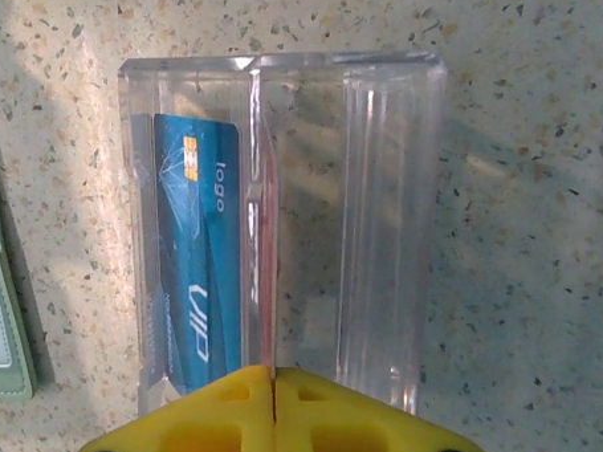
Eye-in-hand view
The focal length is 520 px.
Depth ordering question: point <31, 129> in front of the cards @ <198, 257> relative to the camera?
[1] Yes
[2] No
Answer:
[2] No
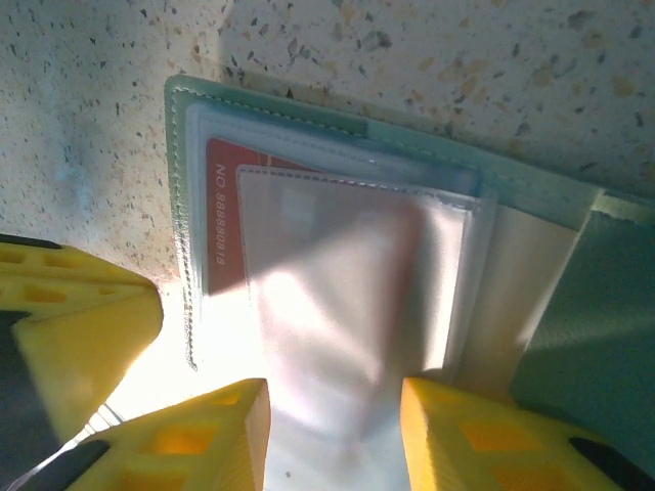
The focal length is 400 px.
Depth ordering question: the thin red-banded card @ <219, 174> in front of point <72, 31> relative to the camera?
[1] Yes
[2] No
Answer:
[1] Yes
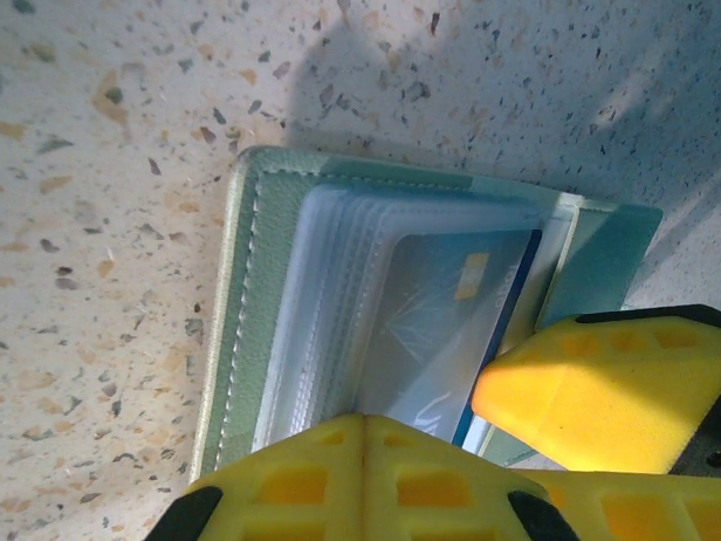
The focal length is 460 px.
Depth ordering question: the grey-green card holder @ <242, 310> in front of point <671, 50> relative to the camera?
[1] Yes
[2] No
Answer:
[1] Yes
